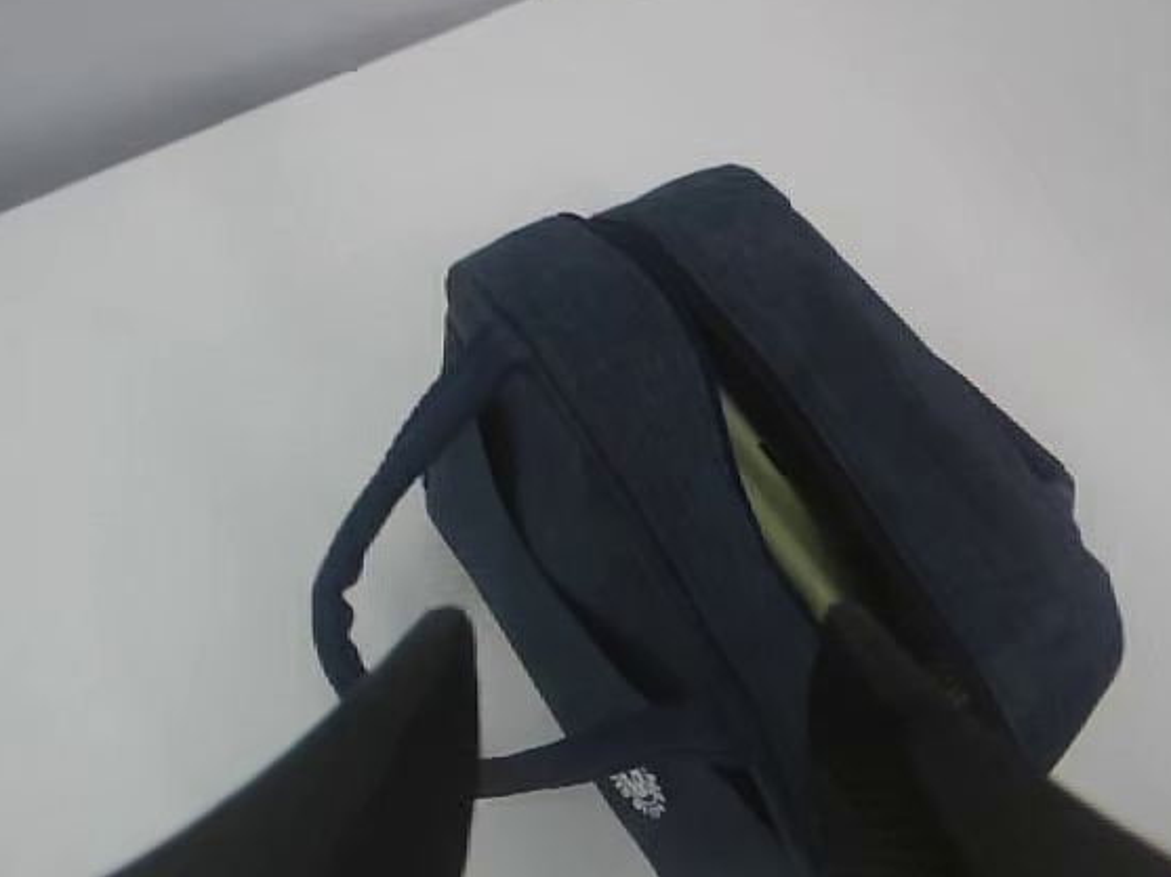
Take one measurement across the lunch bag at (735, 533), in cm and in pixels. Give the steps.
Actual size ≈ 18.4 cm
Edge pixels: (485, 793), (920, 342)
Size in pixels = sqrt((920 - 485)^2 + (793 - 342)^2) = 627 px
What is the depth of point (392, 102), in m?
0.546
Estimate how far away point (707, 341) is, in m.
0.313
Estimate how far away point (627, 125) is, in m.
0.556
